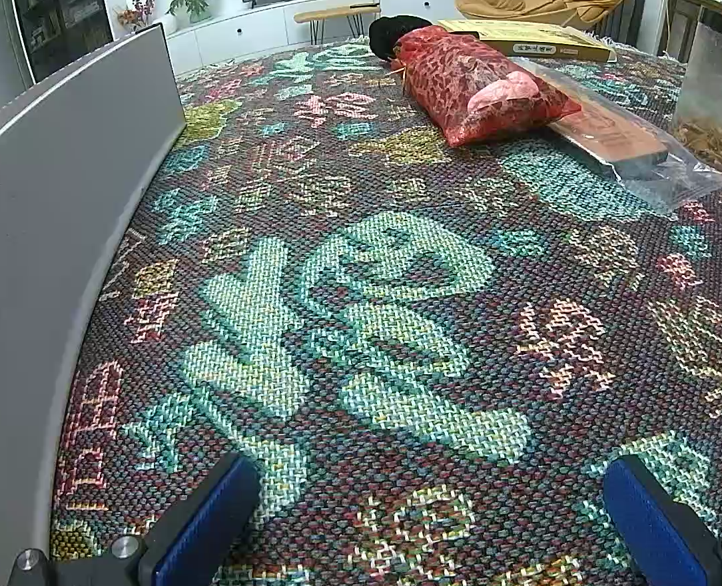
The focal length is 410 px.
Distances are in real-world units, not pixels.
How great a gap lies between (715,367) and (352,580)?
0.478 feet

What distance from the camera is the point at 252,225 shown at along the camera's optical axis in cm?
19.3

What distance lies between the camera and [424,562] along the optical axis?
0.288 feet

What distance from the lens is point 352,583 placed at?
86 millimetres

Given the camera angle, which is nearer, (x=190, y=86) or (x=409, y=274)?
(x=409, y=274)

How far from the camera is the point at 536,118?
0.205 m

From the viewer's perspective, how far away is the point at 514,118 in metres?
0.203

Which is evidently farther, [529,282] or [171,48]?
[171,48]

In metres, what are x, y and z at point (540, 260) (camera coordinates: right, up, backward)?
(0.072, 0.014, -0.155)

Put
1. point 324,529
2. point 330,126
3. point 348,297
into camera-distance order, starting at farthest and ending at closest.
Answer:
point 330,126, point 348,297, point 324,529

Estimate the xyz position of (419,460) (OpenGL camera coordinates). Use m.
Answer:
(0.016, -0.047, -0.108)

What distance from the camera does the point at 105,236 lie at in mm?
192

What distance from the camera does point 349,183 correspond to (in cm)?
20.7

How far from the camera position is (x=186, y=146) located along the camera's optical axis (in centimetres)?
28.2

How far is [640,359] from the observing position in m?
0.118

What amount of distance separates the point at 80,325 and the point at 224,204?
97mm

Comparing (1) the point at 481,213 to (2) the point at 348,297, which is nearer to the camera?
(2) the point at 348,297

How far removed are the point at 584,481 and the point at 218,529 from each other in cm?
9.9

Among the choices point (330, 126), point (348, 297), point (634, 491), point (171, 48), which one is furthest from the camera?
point (171, 48)

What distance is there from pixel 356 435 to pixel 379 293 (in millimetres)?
56

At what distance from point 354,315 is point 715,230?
0.195 meters

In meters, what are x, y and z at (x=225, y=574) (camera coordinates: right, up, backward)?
(-0.041, -0.075, -0.090)

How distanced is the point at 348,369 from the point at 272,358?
0.027 m
